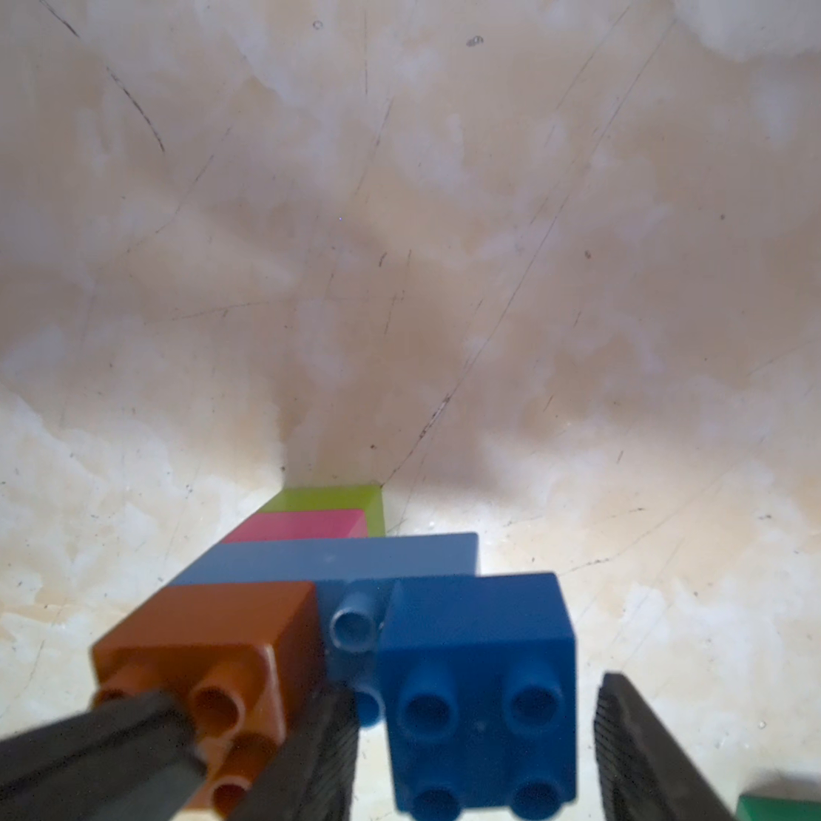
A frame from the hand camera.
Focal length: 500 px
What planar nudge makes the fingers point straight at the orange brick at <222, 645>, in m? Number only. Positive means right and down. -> (-0.040, -0.025)
